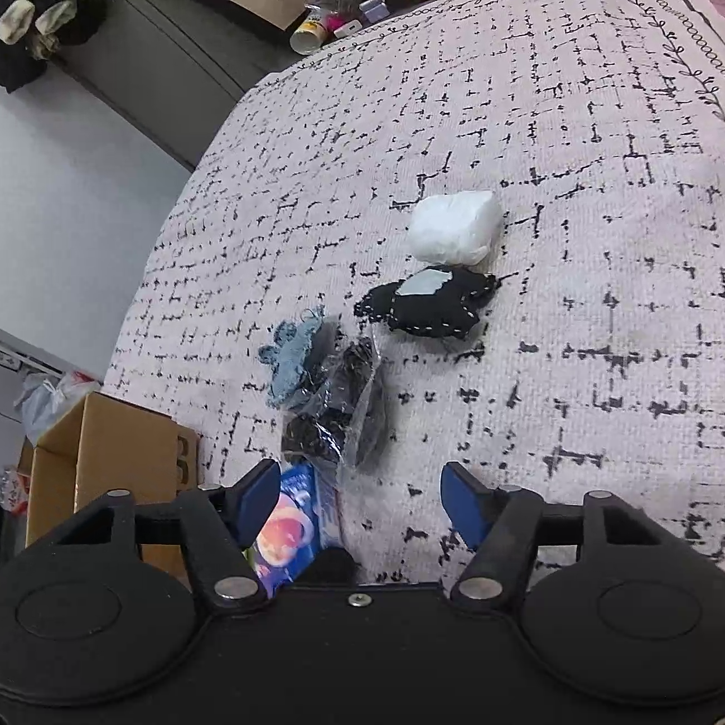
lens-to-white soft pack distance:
194 mm
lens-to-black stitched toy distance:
180 mm
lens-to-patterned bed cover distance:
151 mm
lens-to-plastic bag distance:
1206 mm
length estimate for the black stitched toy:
63 mm
